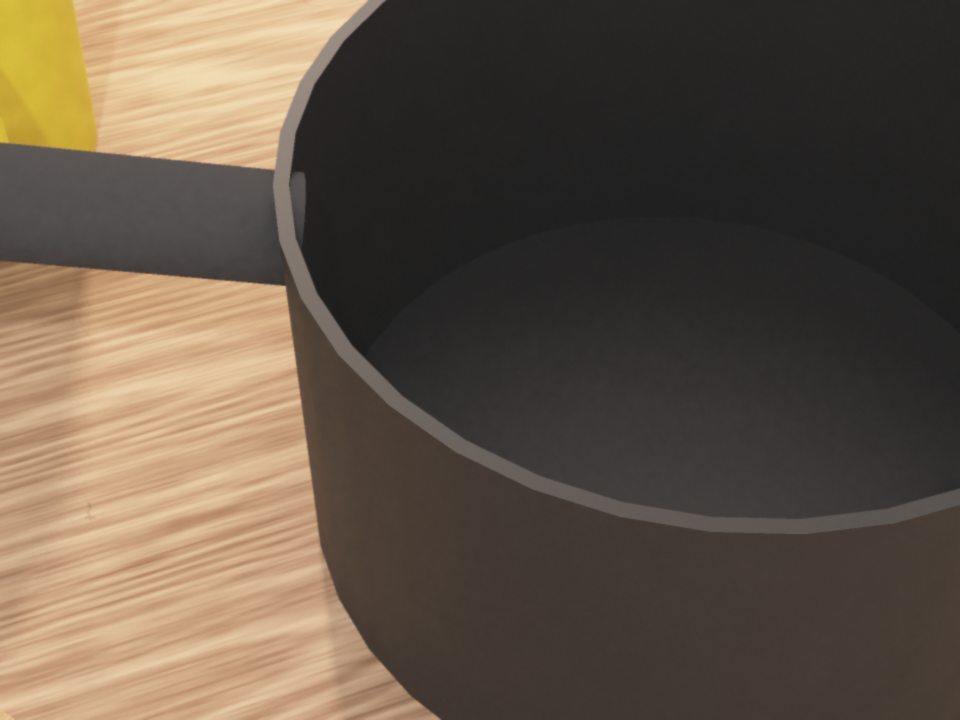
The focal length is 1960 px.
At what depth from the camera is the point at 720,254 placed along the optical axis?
48.0cm

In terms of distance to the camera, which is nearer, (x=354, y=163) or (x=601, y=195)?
(x=354, y=163)

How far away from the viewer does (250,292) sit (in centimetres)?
47.6

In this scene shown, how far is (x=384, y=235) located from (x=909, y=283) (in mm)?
128

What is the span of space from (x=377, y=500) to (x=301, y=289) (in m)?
0.042

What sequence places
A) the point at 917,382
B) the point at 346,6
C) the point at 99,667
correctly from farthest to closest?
the point at 346,6
the point at 917,382
the point at 99,667

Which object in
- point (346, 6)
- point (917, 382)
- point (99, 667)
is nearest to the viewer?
point (99, 667)

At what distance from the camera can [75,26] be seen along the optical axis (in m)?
0.482

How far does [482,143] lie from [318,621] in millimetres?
118

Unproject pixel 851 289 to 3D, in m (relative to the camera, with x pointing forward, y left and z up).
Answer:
(0.473, -0.090, 0.017)

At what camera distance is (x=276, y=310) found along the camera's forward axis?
1.548 feet

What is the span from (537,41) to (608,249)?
0.208 feet

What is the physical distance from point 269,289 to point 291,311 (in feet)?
0.373

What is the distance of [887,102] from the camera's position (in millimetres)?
443

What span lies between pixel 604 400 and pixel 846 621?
0.406 feet

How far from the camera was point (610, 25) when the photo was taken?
0.443 meters

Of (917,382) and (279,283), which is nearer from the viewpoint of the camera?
(279,283)

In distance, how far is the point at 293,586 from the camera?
1.375ft

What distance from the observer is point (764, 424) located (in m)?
0.445

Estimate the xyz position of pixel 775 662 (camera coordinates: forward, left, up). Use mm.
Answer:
(343, -52, -53)

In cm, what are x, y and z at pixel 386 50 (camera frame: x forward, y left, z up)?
(40.9, 2.0, 6.5)

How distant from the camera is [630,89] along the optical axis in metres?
0.458

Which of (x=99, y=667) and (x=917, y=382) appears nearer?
(x=99, y=667)
